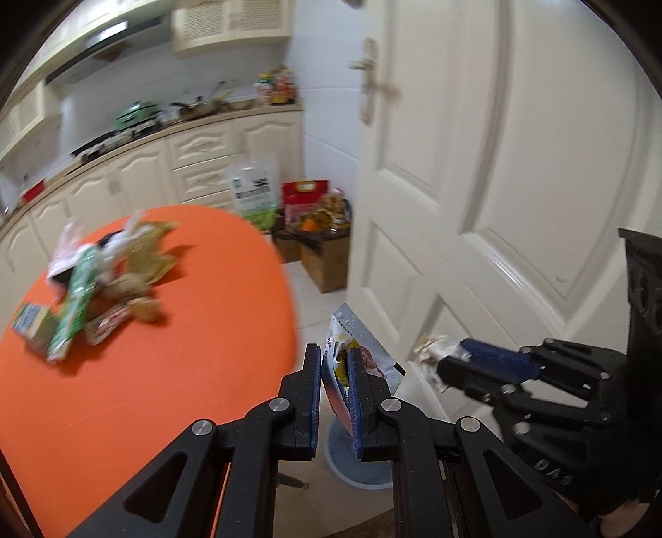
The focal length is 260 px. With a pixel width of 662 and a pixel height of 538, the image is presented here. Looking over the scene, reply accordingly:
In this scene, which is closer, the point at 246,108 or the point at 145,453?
the point at 145,453

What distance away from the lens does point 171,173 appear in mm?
1324

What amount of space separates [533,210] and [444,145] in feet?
0.617

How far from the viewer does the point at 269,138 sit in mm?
1413

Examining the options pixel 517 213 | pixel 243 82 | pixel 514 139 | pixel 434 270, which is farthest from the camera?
pixel 243 82

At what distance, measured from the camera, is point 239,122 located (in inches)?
50.94

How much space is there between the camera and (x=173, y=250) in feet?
1.129

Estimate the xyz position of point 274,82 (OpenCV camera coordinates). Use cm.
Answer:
(-34.7, -125.6, 126.2)

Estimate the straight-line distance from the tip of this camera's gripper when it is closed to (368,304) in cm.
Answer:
74.2

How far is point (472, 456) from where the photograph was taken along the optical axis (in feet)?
0.161

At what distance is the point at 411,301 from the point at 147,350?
21.01 inches

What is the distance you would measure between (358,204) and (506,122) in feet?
1.783

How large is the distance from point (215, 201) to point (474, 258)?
1.613 meters

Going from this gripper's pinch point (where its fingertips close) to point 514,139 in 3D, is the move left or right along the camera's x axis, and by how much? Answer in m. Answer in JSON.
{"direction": "right", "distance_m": 0.231}

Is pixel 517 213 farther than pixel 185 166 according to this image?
No

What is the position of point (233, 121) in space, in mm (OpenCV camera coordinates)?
(-575, -976, 1276)

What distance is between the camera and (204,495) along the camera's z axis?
4.5 centimetres

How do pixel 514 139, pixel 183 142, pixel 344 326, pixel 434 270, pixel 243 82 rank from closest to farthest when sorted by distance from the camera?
pixel 344 326 → pixel 514 139 → pixel 434 270 → pixel 183 142 → pixel 243 82

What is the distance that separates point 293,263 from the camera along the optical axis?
4.788 ft

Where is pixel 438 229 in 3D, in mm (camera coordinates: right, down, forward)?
(196, -103, 447)

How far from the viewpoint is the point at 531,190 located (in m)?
0.243

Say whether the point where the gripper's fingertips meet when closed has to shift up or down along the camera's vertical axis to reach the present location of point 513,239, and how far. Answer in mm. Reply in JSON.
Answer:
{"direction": "up", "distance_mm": 99}

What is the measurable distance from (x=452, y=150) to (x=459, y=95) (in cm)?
9.6

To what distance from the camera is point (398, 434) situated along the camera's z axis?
6.5cm

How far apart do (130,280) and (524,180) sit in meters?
0.481

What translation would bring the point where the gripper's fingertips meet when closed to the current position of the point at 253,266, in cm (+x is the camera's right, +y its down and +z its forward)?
(-9.4, -5.8, 18.5)
